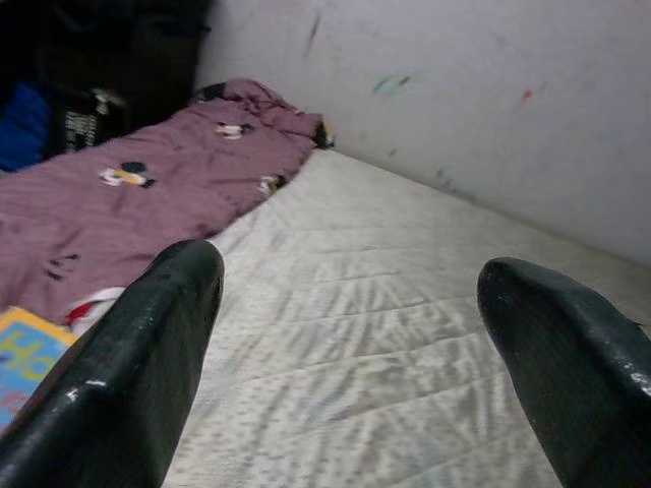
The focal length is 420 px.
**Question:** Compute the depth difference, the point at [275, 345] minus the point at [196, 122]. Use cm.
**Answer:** around -60.3 centimeters

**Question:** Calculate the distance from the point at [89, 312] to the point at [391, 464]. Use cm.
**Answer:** around 44.3 centimeters

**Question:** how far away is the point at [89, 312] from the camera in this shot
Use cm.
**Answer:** around 55.5 centimeters

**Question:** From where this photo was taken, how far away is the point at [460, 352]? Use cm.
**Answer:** around 74.9 centimeters

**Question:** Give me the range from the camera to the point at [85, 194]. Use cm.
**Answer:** around 80.2 centimeters

